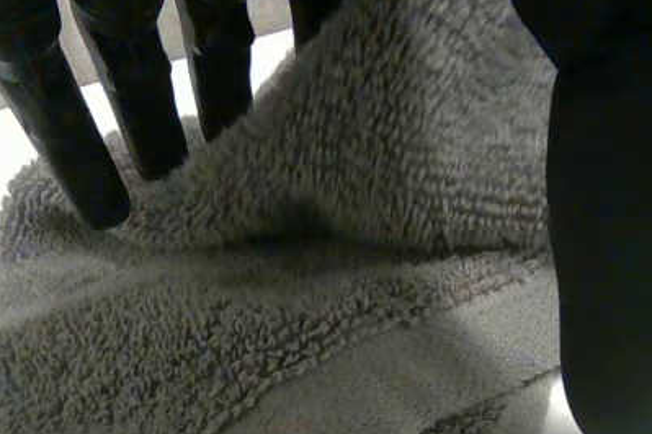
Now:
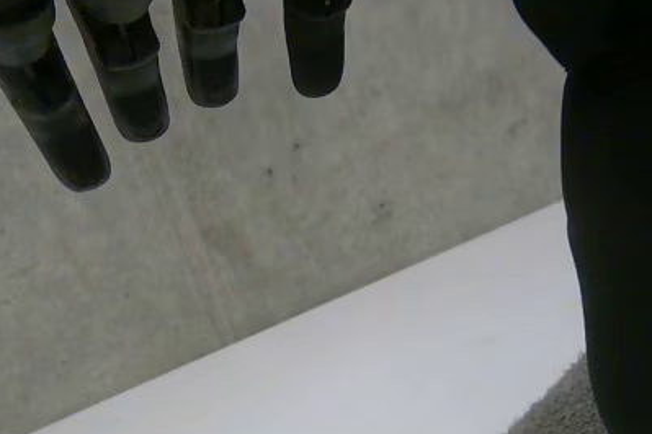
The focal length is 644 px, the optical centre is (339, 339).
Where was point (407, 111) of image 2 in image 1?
out of view
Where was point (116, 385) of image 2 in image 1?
out of view
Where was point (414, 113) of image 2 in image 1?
out of view
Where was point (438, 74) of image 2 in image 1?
out of view
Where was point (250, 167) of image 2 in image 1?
out of view
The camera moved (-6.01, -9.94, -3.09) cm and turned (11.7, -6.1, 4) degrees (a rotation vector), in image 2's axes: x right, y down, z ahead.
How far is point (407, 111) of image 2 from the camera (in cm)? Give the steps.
In image 1: out of view, so can't triangulate
Estimated depth ≈ 70.6 cm
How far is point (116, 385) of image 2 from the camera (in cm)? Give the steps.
In image 1: out of view, so can't triangulate
Estimated depth ≈ 62.9 cm
